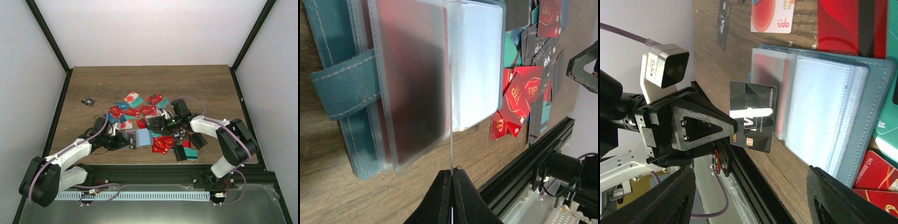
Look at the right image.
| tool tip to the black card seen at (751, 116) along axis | 11.7 cm |
